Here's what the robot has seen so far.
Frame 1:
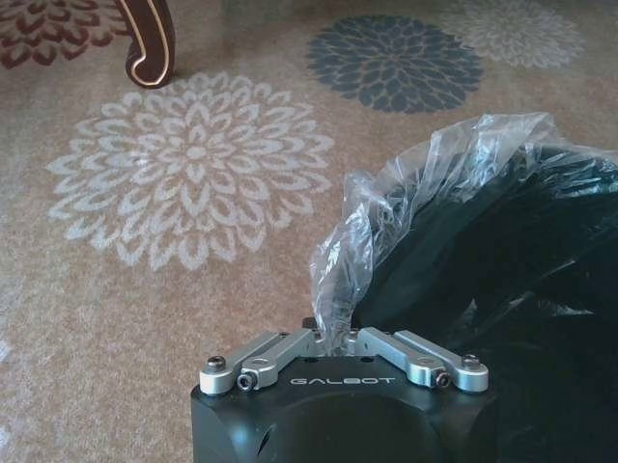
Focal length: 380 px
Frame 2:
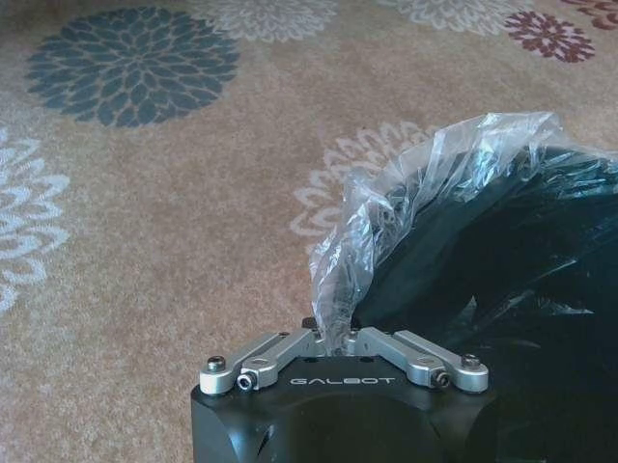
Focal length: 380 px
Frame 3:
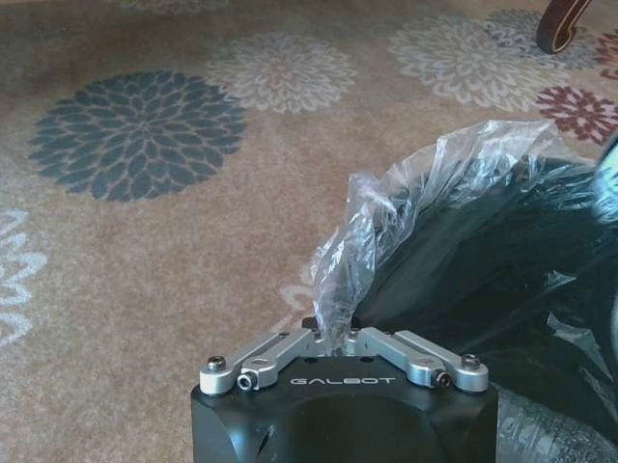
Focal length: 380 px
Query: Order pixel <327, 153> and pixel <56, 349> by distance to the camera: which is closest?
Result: Pixel <56, 349> is in front.
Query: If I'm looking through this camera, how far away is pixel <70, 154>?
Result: That's 0.643 metres.
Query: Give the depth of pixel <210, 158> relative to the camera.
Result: Approximately 0.662 metres.
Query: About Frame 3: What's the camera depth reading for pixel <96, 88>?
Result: About 0.757 metres from the camera.
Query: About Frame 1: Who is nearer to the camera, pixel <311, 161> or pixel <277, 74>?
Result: It's pixel <311, 161>.
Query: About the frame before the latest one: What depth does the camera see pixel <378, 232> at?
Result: 0.179 metres or so.
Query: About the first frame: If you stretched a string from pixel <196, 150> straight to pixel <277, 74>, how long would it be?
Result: I get 0.254 metres.
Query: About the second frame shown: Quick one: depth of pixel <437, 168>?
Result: Roughly 0.185 metres from the viewpoint.
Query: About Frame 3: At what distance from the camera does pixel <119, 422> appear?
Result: The depth is 0.410 metres.
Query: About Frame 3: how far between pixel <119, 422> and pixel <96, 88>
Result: Just about 0.649 metres.
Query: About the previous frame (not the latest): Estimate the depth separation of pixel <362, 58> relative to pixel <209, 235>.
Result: Pixel <362, 58> is farther by 0.258 metres.
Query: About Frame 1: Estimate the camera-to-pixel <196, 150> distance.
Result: 0.625 metres, roughly.
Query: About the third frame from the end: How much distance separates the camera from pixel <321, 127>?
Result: Maybe 0.672 metres.
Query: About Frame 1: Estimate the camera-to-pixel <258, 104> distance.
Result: Around 0.700 metres.
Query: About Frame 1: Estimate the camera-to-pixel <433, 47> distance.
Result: Its depth is about 0.838 metres.
